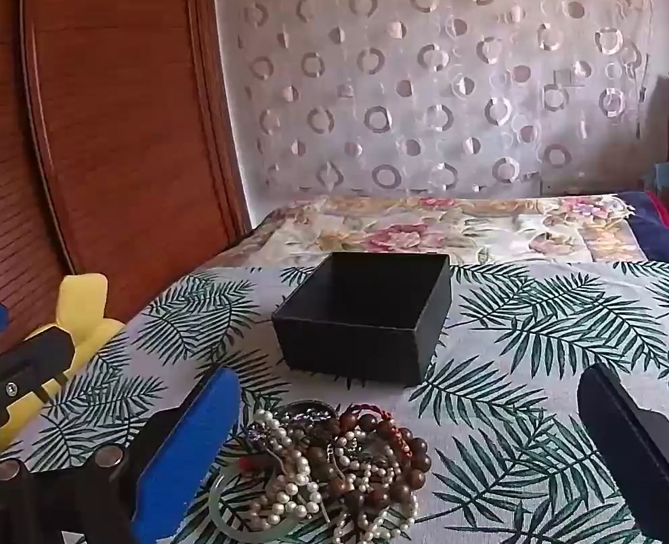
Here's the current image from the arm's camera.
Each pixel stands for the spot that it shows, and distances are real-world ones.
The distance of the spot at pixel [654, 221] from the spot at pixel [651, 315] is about 40in.
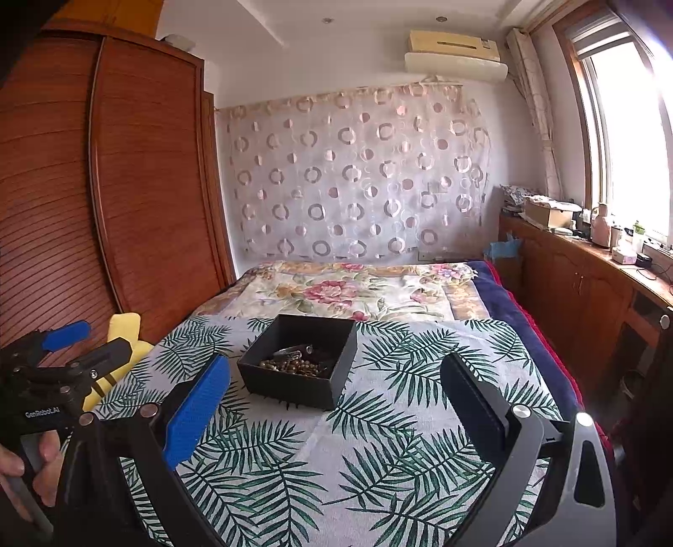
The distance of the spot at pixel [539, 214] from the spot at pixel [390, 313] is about 51in.
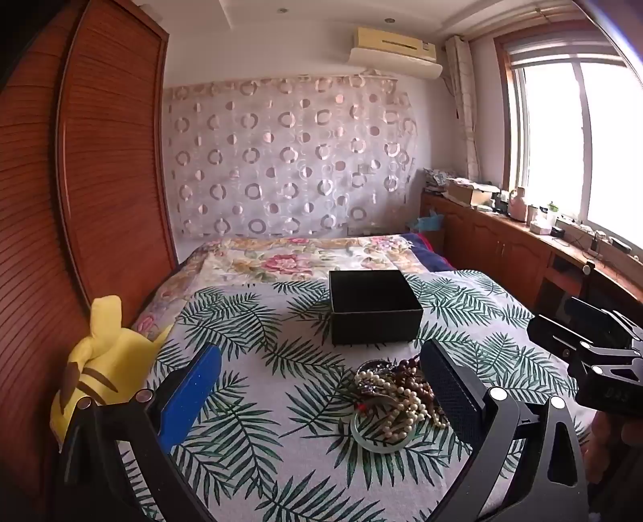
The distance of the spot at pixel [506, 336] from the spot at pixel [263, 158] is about 82in.
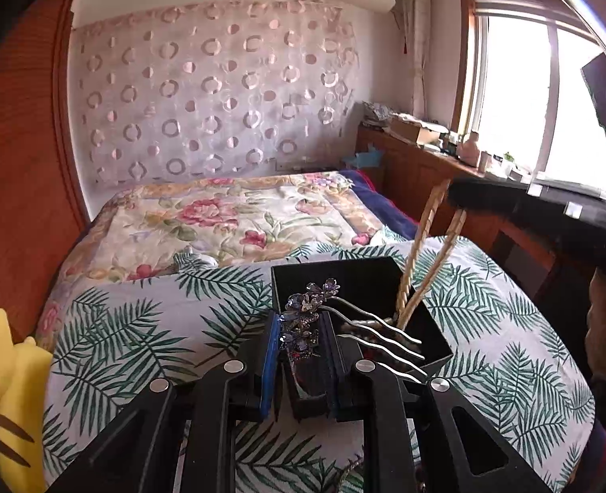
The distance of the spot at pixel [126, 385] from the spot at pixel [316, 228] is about 32in.
